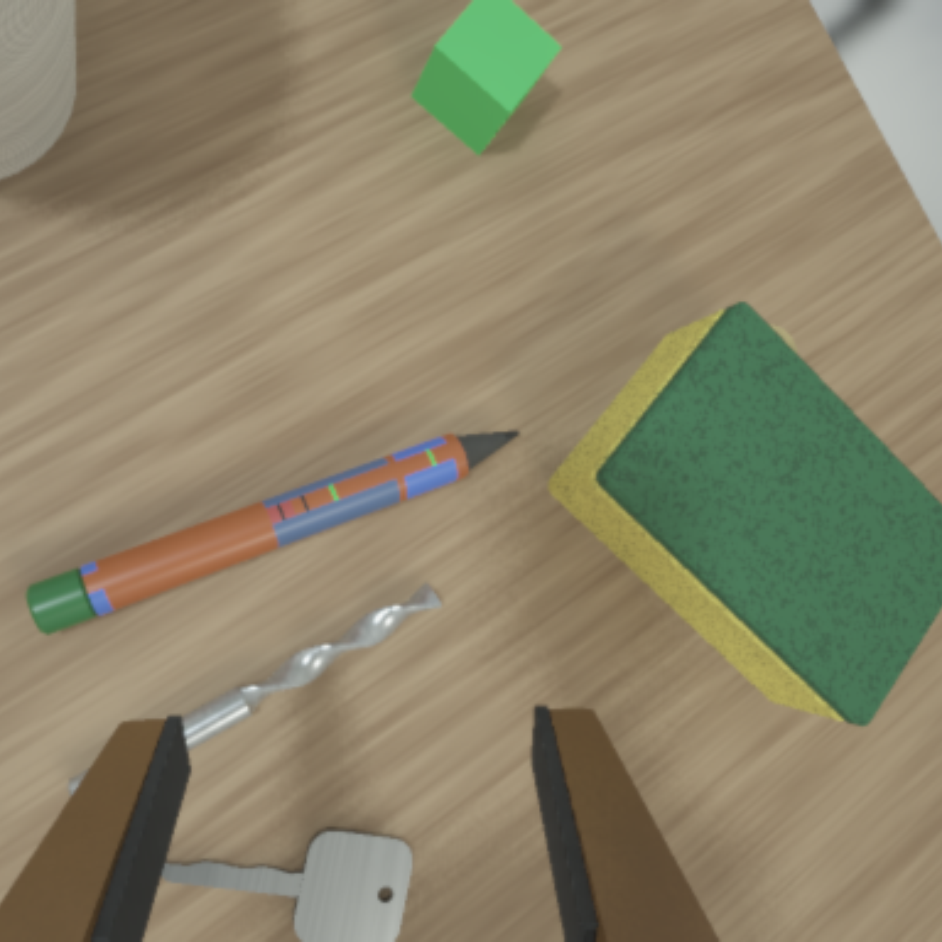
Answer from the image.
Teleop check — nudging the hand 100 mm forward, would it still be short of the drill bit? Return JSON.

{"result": false}

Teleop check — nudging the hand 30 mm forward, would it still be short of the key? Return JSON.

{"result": true}

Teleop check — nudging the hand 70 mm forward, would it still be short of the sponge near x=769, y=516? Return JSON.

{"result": true}

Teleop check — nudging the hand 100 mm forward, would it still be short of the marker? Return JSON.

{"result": false}

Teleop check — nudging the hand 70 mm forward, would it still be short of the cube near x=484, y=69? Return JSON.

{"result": true}

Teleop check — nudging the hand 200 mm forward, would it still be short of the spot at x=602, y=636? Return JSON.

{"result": false}

